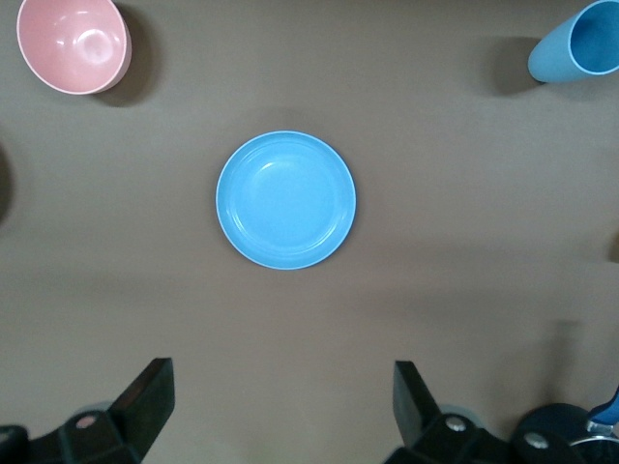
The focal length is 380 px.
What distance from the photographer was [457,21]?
1.664 feet

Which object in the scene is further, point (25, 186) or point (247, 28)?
point (25, 186)

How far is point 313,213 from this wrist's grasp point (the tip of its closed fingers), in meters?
0.401

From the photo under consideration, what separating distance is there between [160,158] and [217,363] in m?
0.334

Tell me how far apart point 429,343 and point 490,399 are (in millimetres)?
148

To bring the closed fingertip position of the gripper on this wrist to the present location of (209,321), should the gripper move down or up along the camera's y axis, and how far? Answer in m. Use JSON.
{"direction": "down", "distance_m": 0.079}

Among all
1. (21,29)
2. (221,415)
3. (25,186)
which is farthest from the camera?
(221,415)

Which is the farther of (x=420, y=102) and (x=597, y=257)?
(x=597, y=257)

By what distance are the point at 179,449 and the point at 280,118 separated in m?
0.575

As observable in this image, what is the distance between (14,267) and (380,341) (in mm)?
584

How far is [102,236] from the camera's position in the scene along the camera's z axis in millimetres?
566

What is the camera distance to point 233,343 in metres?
0.598

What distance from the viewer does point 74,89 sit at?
49.3cm

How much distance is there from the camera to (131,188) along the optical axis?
1.814 ft

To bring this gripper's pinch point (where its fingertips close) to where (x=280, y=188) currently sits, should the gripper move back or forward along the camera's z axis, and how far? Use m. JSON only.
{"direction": "forward", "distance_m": 0.385}

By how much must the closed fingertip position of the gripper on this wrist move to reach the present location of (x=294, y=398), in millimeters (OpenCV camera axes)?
(-18, 213, 451)

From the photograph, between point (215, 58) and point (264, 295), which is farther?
point (264, 295)

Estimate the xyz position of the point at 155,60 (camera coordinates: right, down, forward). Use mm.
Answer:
(-219, -242, 519)

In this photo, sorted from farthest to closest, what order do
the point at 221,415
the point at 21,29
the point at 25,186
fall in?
1. the point at 221,415
2. the point at 25,186
3. the point at 21,29

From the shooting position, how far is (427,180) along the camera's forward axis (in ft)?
1.796

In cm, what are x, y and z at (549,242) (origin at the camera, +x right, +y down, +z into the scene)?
(36.1, 1.3, 56.3)

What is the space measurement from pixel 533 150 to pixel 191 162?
0.498 m

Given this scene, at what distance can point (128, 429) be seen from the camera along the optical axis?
0.113m

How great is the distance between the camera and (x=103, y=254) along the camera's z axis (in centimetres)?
57.2

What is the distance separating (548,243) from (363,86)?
1.197ft

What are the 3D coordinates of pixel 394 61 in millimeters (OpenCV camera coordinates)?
(114, -239, 517)

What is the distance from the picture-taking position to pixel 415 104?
0.528m
